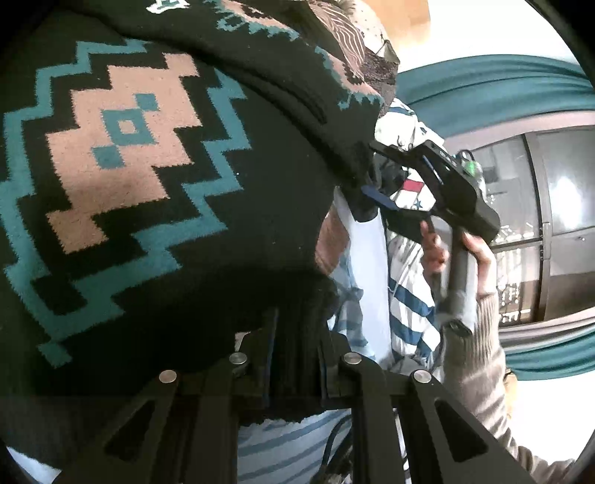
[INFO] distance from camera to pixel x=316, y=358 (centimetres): 8.3
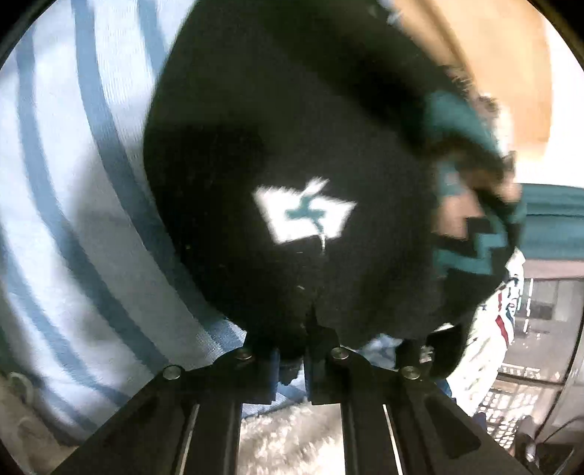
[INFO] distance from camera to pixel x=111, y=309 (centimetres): 7.8
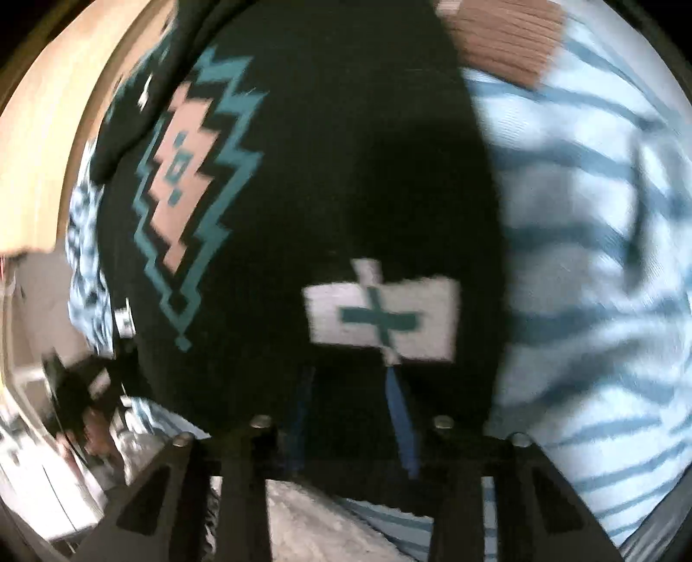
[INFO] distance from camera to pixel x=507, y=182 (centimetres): 8.8
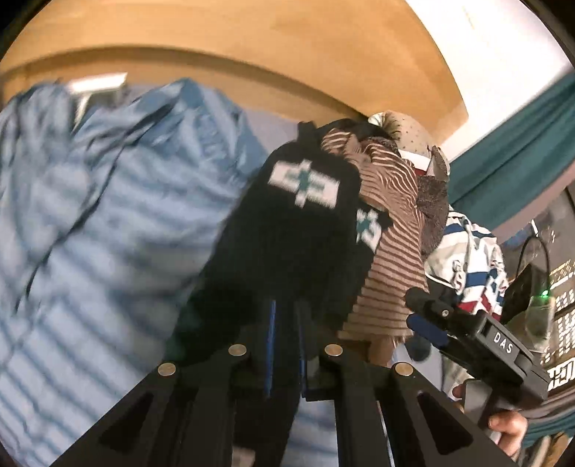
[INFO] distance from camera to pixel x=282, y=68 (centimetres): 37.3
